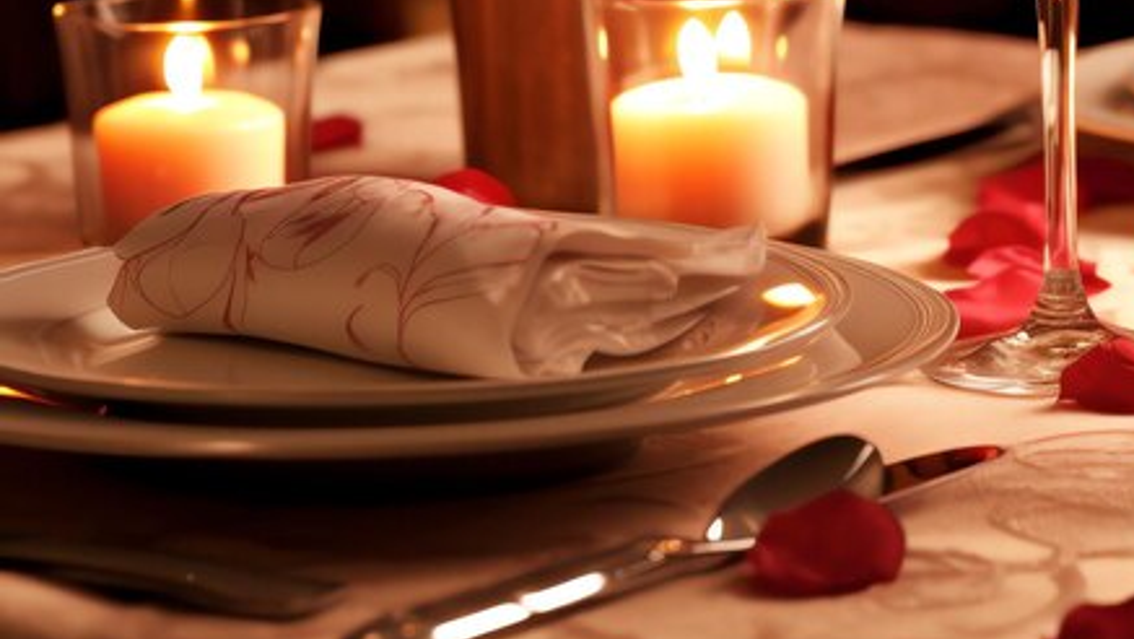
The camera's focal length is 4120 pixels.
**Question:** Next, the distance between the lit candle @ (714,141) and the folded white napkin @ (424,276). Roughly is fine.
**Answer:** 21 cm

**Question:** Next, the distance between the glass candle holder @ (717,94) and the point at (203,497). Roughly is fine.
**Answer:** 25 cm

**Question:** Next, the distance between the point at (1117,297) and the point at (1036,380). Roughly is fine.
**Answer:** 12 cm

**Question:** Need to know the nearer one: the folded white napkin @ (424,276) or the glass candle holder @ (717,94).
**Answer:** the folded white napkin

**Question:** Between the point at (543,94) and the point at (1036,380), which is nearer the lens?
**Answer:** the point at (1036,380)

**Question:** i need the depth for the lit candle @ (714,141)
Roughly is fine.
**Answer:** 108 cm

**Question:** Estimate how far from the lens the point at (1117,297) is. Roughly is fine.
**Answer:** 108 cm

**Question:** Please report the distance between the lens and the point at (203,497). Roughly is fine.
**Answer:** 88 cm

